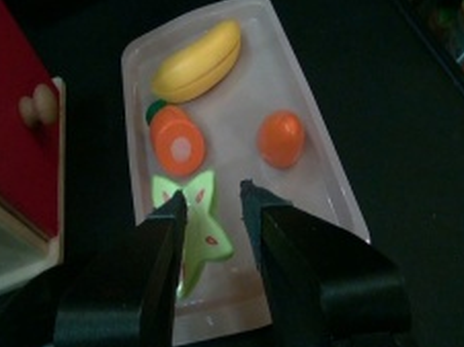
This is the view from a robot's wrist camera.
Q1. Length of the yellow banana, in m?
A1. 0.081 metres

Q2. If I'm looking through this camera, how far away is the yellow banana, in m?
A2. 0.261 metres

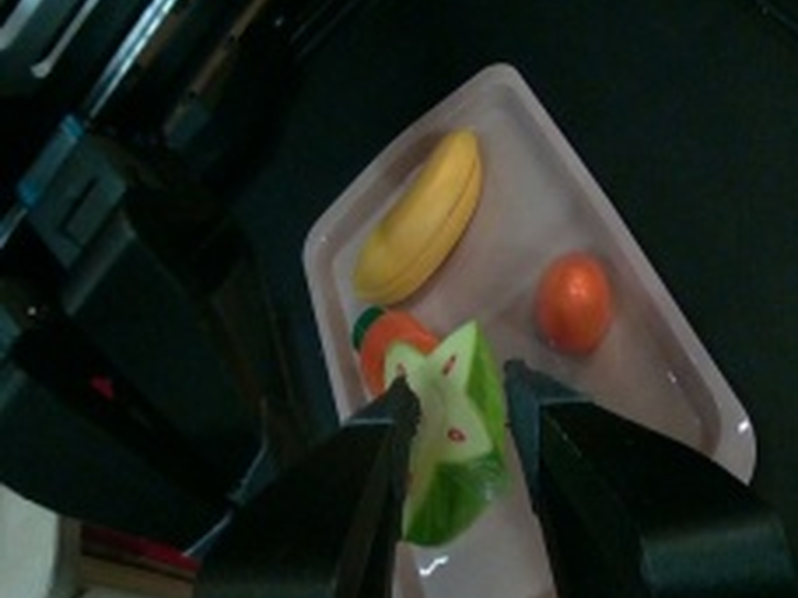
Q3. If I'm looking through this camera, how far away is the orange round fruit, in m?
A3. 0.219 metres

